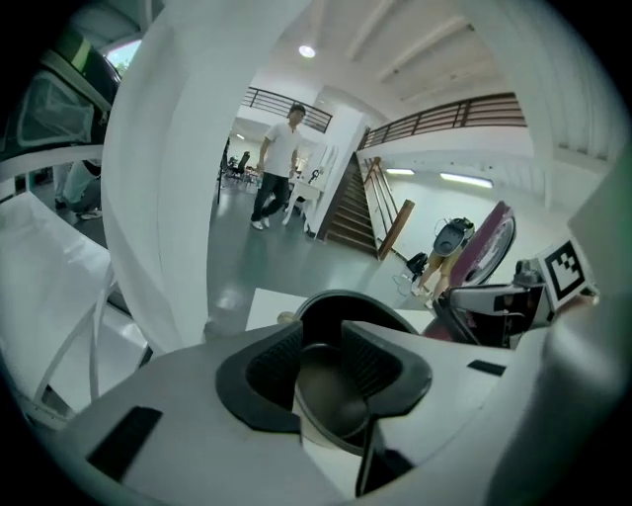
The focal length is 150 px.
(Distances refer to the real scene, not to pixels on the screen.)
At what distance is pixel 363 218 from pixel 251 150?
466.3cm

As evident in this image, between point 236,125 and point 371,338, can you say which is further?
point 236,125

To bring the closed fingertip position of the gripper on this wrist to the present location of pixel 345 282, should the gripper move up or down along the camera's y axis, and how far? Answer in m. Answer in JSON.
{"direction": "down", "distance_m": 0.337}

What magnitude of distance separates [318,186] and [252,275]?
6.070 feet

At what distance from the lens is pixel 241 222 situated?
6.606 feet

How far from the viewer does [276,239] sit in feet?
6.586

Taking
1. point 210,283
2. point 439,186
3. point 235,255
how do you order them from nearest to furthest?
point 210,283, point 235,255, point 439,186

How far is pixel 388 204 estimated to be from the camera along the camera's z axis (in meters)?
3.265

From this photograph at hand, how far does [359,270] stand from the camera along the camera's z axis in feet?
7.153

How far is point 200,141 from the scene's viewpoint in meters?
0.242

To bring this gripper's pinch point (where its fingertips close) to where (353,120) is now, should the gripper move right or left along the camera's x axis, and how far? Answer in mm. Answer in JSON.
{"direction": "right", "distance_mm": 557}

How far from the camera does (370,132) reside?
467.9 cm

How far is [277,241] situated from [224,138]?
1704mm

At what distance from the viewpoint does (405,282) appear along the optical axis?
244.2 centimetres

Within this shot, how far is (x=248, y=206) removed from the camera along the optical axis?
2.683 m

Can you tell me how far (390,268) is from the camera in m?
2.730

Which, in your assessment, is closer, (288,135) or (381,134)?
(288,135)

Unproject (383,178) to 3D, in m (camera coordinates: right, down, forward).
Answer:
(1.665, -1.858, 3.429)

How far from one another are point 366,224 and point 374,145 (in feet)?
9.602

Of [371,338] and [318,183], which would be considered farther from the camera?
[318,183]

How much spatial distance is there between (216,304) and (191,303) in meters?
0.508

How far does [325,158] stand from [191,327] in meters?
3.219

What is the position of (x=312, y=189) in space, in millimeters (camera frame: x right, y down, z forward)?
(-106, -1005, 2330)

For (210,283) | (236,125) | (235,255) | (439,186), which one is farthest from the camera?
(236,125)

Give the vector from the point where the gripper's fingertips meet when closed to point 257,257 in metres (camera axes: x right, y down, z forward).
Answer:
(-0.670, 0.023, 1.409)

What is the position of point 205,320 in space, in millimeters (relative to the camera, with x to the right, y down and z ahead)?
(-575, 359, 605)

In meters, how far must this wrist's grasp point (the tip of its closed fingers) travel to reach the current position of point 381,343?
0.047
